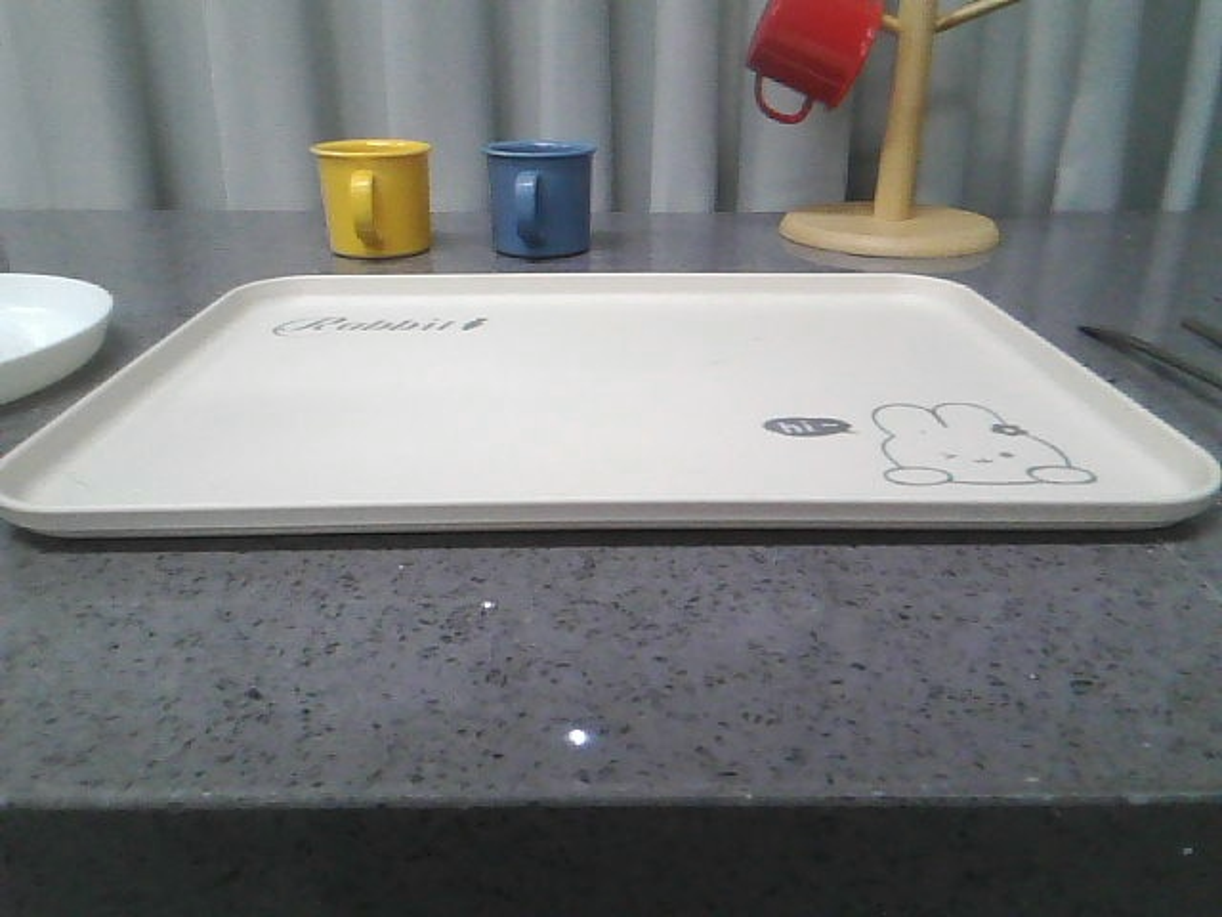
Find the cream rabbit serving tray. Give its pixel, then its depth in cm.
(1041, 430), 34.7 cm
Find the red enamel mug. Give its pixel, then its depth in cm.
(823, 50), 60.9 cm
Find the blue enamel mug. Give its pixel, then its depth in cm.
(541, 190), 59.3 cm
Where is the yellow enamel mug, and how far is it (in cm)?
(379, 191), 59.0 cm
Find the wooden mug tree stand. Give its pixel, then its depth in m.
(894, 224), 0.667 m
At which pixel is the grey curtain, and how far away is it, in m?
(1041, 106), 0.811 m
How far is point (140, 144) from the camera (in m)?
0.768
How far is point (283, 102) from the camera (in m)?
0.746
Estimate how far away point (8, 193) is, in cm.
77.7
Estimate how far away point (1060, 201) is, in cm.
77.5
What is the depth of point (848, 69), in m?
0.612
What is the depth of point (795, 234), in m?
0.663
